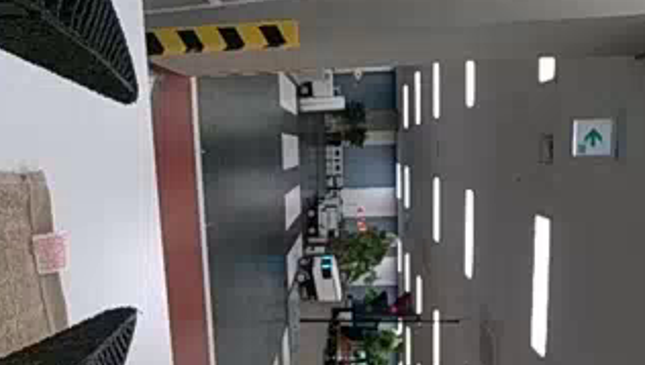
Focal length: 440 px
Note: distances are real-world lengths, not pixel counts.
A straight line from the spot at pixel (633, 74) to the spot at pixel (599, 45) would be 0.5 m long.
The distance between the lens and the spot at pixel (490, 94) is 5.4 m.
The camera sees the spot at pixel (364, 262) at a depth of 9.0 m.
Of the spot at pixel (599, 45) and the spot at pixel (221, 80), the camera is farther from the spot at pixel (221, 80).
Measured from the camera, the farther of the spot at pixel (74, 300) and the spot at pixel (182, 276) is the spot at pixel (182, 276).
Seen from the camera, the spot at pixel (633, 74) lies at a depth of 2.7 m.
